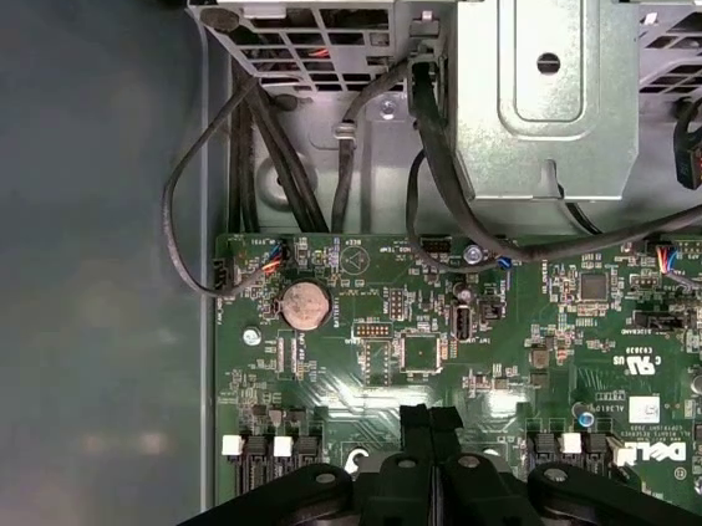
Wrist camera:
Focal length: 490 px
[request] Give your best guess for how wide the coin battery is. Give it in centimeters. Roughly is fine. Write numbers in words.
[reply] Two centimetres
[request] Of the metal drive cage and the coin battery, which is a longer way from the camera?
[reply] The coin battery
